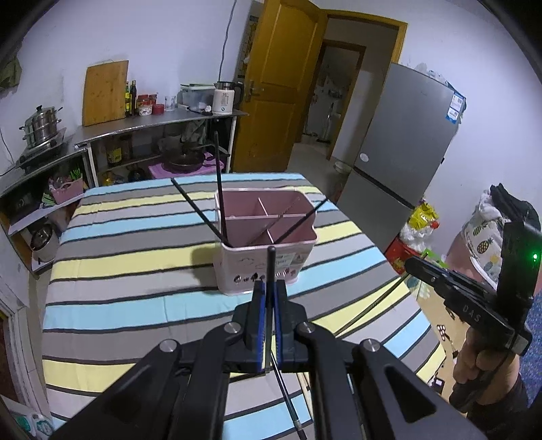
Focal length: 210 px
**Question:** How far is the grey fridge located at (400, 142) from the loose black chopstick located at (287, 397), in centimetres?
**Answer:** 125.8

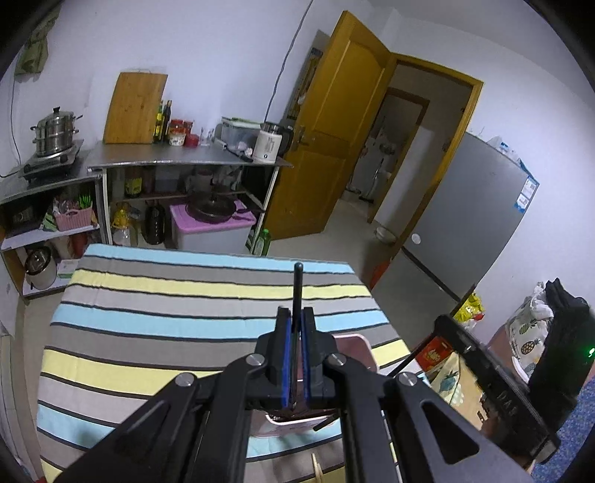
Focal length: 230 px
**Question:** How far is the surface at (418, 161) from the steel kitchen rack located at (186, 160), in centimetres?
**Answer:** 268.2

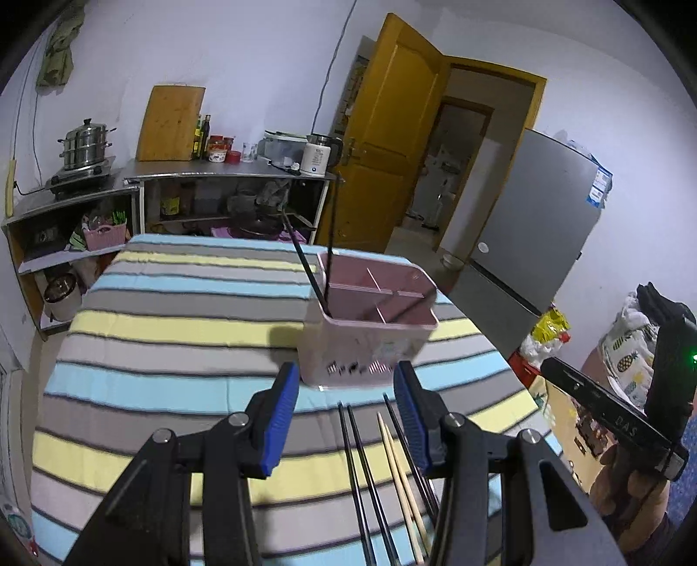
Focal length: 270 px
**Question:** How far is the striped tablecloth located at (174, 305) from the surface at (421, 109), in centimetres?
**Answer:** 206.4

